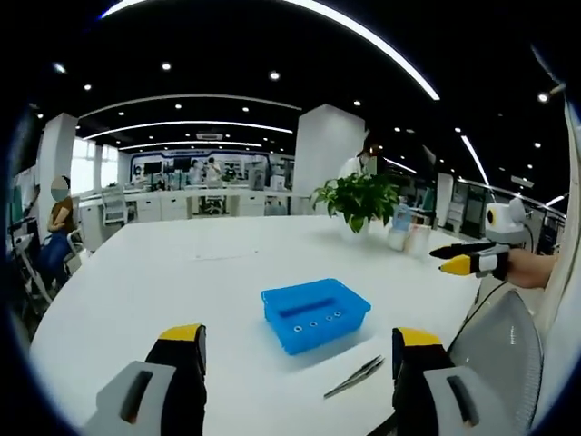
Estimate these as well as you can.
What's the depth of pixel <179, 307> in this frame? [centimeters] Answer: 30.7
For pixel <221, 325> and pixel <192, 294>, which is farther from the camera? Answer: pixel <192, 294>
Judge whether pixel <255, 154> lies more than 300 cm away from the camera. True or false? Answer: true
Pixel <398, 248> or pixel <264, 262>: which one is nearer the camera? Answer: pixel <264, 262>
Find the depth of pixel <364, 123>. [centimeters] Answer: 308.5
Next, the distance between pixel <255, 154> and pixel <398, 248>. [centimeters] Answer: 527.6
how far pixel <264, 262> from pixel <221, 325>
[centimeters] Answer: 28.9
